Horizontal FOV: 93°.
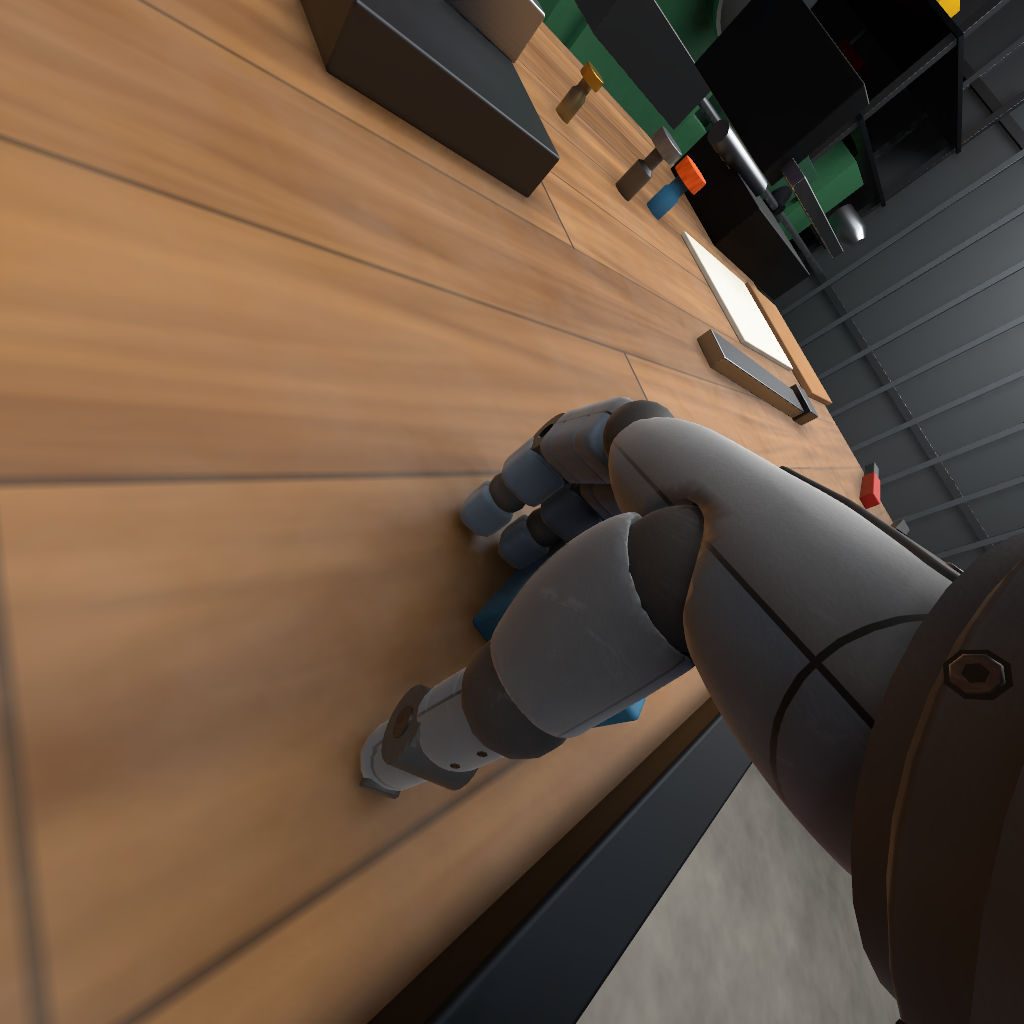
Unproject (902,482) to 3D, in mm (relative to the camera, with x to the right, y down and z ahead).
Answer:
(3612, -273, 4487)

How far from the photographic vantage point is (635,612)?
70mm

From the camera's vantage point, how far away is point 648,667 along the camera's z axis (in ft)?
0.237

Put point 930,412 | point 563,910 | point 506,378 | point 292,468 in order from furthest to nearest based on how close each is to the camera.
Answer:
point 930,412 > point 506,378 > point 292,468 > point 563,910

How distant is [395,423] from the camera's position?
0.581 feet

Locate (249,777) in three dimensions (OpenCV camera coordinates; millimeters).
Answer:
(-56, 57, 104)

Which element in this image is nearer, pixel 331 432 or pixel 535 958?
pixel 535 958

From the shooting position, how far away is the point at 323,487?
0.479 feet

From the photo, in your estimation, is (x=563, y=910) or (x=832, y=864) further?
(x=832, y=864)

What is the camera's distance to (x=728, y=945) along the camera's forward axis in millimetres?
1387

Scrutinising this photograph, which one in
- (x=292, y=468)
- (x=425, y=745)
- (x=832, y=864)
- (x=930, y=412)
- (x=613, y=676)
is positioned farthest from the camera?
(x=930, y=412)

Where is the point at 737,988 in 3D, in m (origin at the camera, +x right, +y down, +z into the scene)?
(0.623, 1.317, 1.341)

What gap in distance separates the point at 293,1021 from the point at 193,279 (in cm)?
18.4

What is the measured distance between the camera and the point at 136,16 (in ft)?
0.578

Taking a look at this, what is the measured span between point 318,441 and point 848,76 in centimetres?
92.1

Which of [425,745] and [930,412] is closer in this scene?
[425,745]

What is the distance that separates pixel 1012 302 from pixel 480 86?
5.662m

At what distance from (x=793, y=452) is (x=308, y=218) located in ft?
2.018

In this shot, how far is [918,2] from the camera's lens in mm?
3167

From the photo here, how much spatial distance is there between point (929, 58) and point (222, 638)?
16.286ft

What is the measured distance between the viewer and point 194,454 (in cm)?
12.5

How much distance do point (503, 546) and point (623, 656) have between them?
0.106 metres

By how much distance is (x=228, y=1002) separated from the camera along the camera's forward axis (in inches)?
3.48
